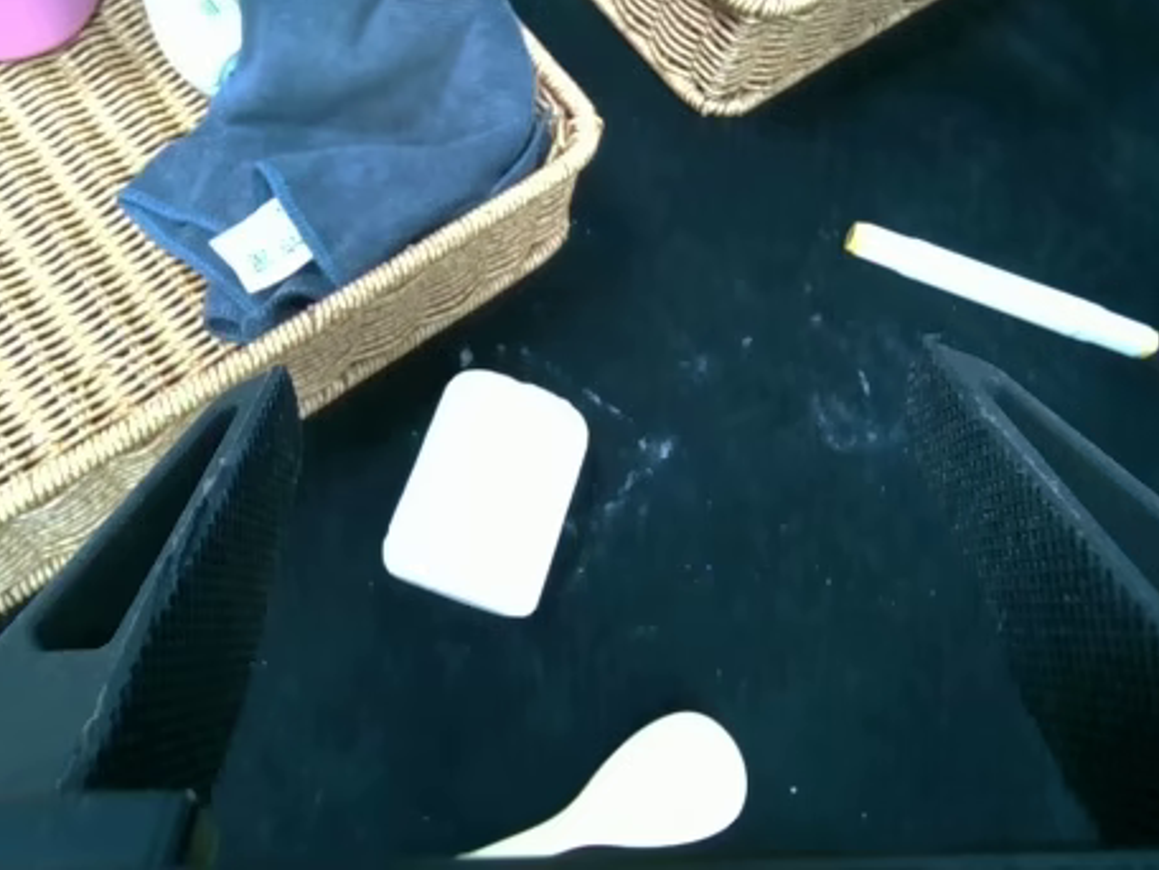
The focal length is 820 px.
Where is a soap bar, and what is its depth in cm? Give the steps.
Position in the image: (476, 527)
Opposite edges: (452, 596), (527, 385)
Size in the image = √((527 - 452)² + (596 - 385)²) = 224 px
Actual size ≈ 8.4 cm
Depth = focal length · actual size / size in the image = 820 · 8.4 / 224 = 30.8 cm
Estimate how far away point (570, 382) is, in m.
0.348
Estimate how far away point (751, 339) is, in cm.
36.8
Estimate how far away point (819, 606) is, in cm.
32.5
